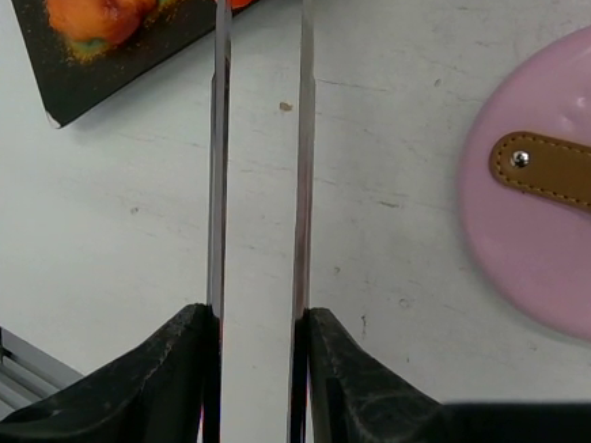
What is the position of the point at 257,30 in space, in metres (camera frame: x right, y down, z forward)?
(-0.018, -0.089, 0.256)

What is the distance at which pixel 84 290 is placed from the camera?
0.355m

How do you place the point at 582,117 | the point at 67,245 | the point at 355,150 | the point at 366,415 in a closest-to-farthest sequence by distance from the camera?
1. the point at 366,415
2. the point at 582,117
3. the point at 355,150
4. the point at 67,245

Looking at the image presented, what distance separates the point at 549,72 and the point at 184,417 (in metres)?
0.152

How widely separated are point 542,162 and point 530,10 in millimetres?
60

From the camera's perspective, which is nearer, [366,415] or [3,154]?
[366,415]

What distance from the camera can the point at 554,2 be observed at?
0.634 feet

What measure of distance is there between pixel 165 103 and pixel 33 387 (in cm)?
28.9

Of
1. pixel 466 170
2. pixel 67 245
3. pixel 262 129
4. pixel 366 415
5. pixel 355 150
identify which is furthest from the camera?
pixel 67 245

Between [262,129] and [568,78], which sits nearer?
[568,78]

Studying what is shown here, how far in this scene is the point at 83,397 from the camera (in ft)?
0.266

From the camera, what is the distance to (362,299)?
249 mm

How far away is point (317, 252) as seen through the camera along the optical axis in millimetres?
257

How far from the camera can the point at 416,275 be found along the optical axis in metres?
0.233

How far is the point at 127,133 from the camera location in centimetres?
31.1

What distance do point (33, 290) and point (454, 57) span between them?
0.331 m

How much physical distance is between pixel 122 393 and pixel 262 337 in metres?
0.202

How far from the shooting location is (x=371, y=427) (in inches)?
2.57

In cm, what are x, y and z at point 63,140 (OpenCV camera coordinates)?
(-15.0, -5.2, 34.2)

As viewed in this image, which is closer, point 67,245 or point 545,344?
point 545,344

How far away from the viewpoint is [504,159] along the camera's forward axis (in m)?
0.184

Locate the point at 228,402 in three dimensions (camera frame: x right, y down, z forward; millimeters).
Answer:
(-39, 106, 303)

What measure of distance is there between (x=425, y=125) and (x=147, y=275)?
0.617ft
